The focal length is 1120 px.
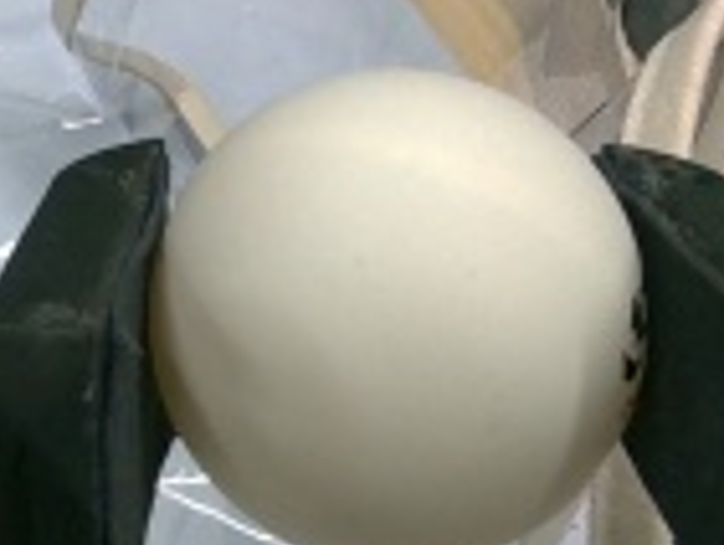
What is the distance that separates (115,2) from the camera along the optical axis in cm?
34.5

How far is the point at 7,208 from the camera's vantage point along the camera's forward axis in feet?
1.156

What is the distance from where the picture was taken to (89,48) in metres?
0.344

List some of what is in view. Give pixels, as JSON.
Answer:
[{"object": "white ball", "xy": [397, 316]}]

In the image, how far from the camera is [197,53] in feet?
1.333

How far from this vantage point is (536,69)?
0.240 m

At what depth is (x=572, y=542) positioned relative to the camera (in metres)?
0.335
